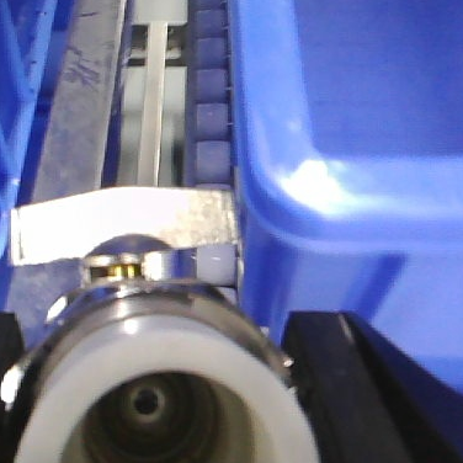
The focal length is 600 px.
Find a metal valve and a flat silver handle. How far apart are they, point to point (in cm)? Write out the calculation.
Metal valve: at (127, 264), depth ≈ 12.4 cm
Flat silver handle: at (121, 223), depth ≈ 13.7 cm
Gap across the image ≈ 0.8 cm
Depth gap = 13.7 - 12.4 = 1.3 cm
Total distance = √(gap across the image² + depth gap²) = √(0.8² + 1.3²) = 1.5 cm
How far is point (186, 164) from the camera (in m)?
0.41
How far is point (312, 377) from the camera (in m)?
0.09
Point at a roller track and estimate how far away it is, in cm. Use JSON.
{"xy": [207, 62], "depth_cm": 45.1}
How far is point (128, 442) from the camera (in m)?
0.11
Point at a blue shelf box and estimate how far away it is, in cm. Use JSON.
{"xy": [399, 99], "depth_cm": 39.0}
